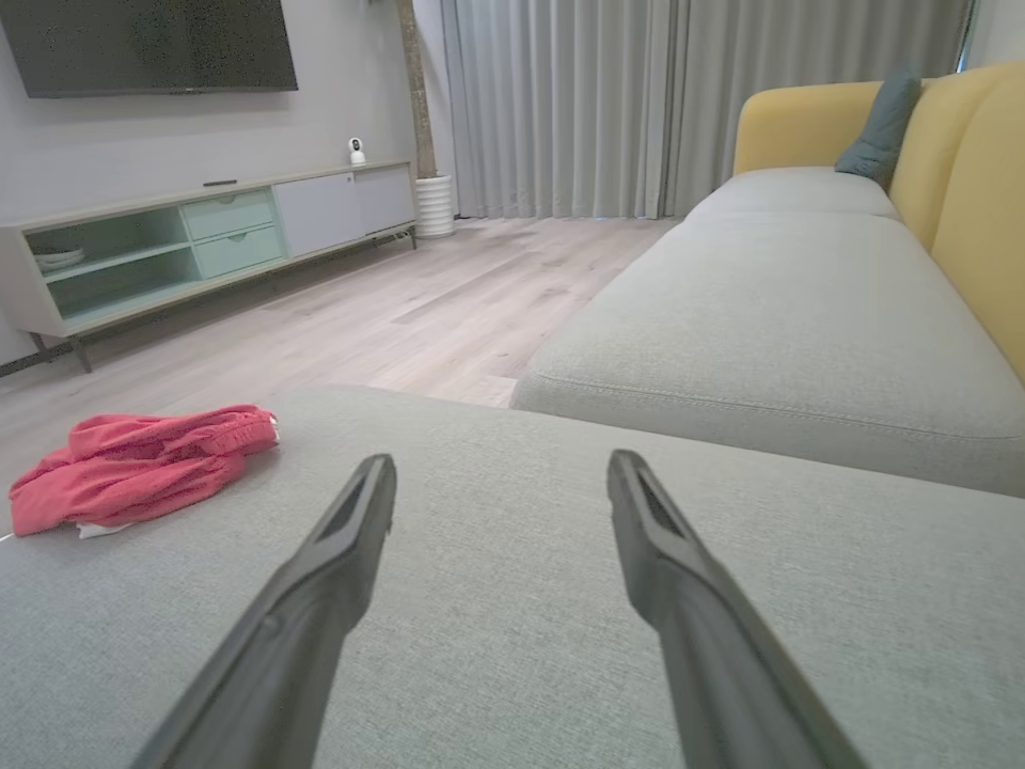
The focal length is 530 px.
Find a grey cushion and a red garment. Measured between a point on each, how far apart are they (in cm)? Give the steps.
Grey cushion: pixel (970, 610), depth ~ 24.9 cm
Red garment: pixel (139, 466), depth ~ 39.4 cm
Gap across the image ~ 50.7 cm
Depth gap = 39.4 - 24.9 = 14.5 cm
Distance = sqrt(gap across the image**2 + depth gap**2) = sqrt(50.7**2 + 14.5**2) = 52.7 cm
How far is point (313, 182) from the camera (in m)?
2.476
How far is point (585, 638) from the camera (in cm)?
25.9
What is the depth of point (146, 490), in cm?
38.3
